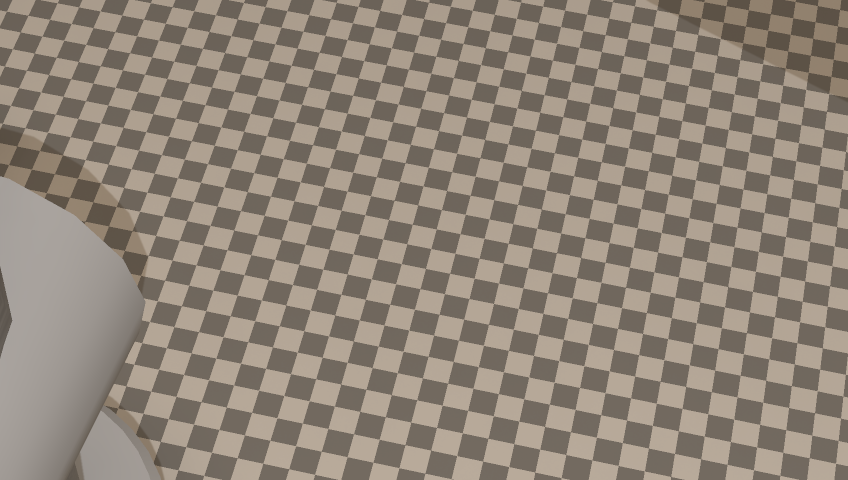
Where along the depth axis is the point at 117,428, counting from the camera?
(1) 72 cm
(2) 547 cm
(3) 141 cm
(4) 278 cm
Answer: (1) 72 cm
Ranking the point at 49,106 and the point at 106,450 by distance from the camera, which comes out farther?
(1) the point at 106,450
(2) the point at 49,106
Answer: (2) the point at 49,106
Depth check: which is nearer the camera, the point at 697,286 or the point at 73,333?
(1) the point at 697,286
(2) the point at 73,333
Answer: (2) the point at 73,333
